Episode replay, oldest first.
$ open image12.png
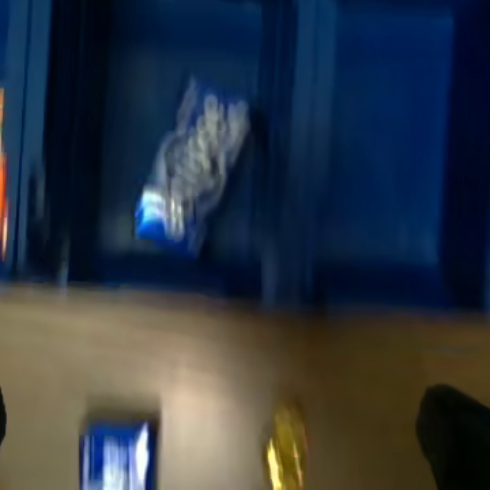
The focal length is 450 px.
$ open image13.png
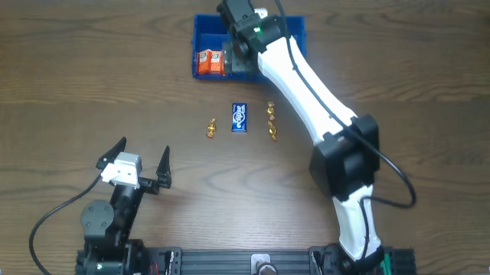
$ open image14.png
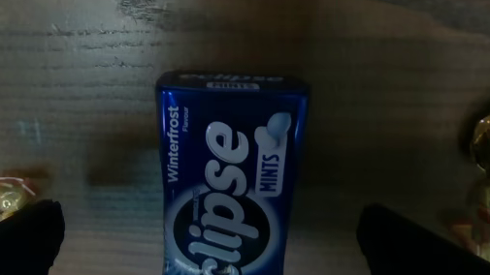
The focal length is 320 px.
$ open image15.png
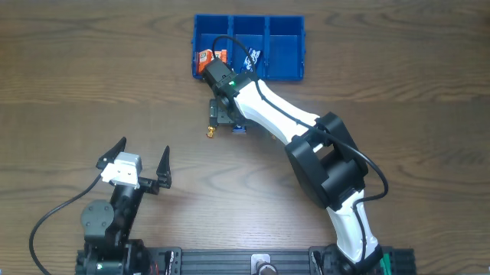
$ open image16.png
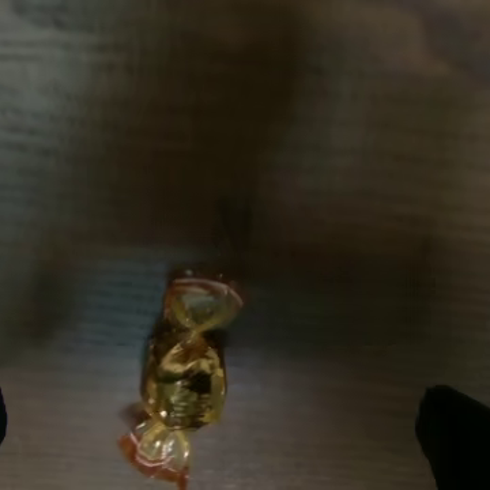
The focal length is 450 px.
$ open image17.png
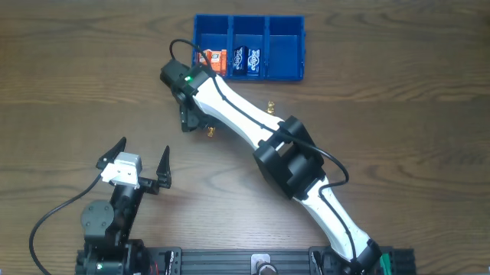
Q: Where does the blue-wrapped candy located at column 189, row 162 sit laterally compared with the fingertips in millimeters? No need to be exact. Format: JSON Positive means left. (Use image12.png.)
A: {"left_mm": 15}
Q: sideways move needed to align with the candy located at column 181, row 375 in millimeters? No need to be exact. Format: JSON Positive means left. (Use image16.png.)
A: {"left_mm": 8}
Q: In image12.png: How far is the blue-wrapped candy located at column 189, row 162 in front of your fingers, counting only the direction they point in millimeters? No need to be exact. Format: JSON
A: {"result_mm": 131}
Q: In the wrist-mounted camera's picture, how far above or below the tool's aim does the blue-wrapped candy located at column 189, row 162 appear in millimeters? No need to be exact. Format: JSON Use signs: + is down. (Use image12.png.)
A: {"down_mm": -10}
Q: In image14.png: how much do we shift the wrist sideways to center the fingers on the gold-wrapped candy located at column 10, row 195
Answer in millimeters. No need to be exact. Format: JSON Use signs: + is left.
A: {"left_mm": 70}
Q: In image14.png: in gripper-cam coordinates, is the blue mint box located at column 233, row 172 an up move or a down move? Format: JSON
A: {"result": "up"}
